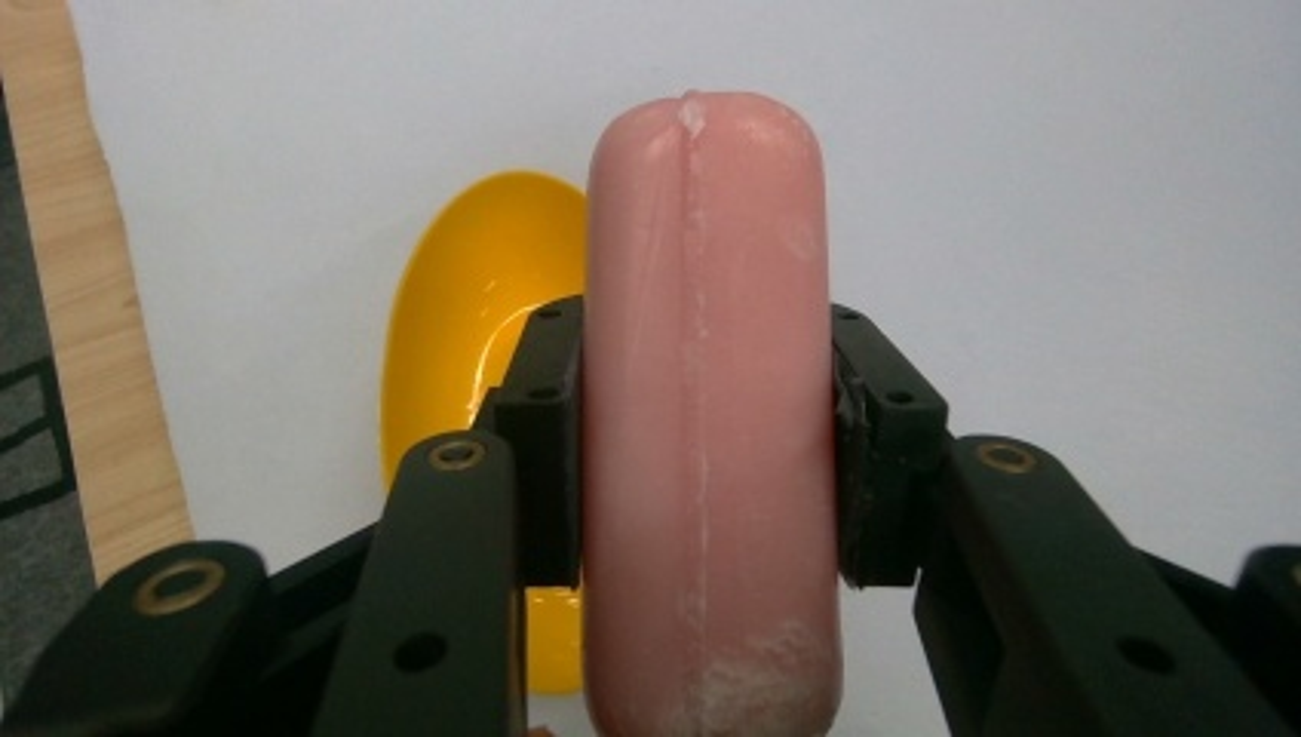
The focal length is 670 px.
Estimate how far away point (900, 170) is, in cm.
24.6
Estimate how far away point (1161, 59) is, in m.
0.263
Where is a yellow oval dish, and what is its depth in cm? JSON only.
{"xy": [495, 265], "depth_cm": 18.5}
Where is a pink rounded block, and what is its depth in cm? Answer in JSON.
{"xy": [710, 658], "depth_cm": 7.3}
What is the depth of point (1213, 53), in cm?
26.4
